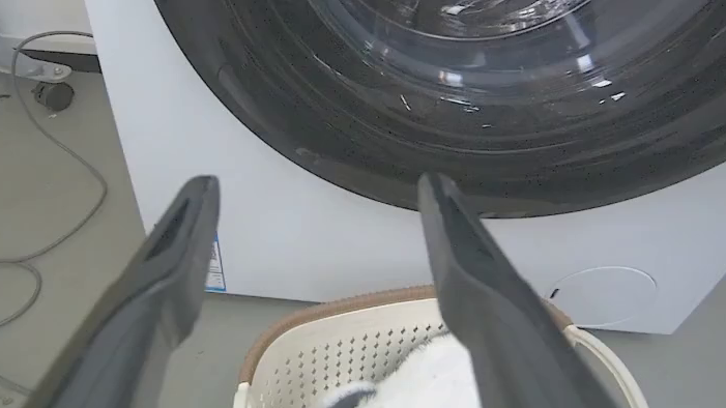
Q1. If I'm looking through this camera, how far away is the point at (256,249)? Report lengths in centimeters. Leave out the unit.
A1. 54.7

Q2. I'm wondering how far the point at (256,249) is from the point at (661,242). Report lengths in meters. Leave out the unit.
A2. 0.408

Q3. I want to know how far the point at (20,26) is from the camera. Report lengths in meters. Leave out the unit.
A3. 0.951

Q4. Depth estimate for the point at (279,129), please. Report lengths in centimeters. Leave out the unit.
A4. 39.5

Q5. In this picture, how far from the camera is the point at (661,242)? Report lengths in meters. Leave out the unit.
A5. 0.514

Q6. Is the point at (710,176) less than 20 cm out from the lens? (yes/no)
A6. No

